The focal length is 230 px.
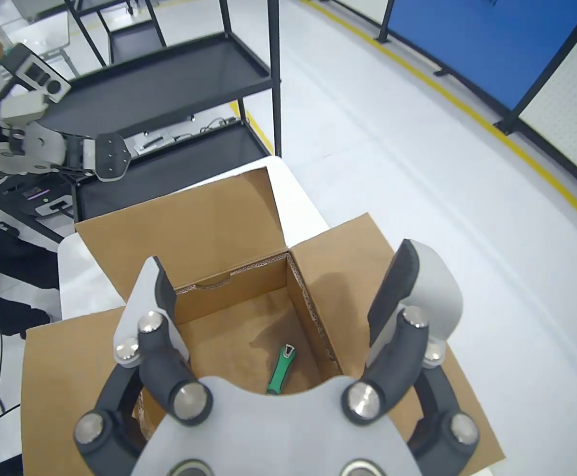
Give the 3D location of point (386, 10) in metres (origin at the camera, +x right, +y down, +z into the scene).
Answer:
(0.865, -1.995, 1.825)

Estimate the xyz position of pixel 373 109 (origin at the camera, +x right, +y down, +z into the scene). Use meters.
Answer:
(0.628, -0.943, 1.652)

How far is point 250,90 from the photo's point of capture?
0.586m

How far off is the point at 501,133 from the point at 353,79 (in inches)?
46.89

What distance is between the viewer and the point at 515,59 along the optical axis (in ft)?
4.382

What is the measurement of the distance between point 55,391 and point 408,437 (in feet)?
1.219

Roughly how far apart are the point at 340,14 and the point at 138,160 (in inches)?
111.75

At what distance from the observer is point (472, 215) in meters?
1.290

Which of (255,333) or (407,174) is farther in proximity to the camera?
(407,174)

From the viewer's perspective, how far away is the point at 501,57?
139.6 centimetres

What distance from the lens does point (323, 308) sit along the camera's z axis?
0.289 meters

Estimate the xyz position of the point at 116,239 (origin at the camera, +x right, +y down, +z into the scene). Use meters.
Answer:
(-0.195, 0.003, 0.261)

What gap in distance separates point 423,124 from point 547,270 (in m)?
1.167

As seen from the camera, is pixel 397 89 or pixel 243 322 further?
pixel 397 89

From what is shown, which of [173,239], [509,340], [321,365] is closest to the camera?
[173,239]

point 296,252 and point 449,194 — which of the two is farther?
point 449,194

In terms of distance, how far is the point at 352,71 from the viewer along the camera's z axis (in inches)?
73.29

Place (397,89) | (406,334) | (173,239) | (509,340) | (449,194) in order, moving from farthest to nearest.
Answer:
(397,89), (449,194), (509,340), (173,239), (406,334)

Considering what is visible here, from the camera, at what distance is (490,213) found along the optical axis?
1293mm

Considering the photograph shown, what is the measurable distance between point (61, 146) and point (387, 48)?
2.727m

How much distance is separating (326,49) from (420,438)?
2.675 meters

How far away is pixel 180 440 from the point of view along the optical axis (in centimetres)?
5.0

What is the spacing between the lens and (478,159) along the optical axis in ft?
4.820
